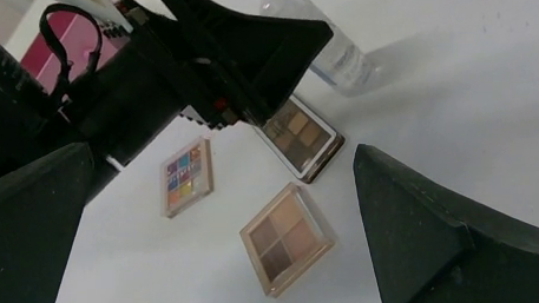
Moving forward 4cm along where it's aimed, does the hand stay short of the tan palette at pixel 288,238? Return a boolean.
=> true
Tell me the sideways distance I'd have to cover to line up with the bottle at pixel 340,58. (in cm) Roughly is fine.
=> right 9cm
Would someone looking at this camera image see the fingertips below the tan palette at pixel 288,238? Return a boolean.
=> false
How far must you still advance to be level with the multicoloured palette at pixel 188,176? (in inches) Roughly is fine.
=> 7in
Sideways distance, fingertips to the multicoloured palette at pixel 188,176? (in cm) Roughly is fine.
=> left 5cm
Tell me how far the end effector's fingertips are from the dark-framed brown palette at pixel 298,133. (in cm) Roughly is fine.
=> 28cm
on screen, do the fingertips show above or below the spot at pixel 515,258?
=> above
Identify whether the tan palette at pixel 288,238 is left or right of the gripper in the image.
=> right
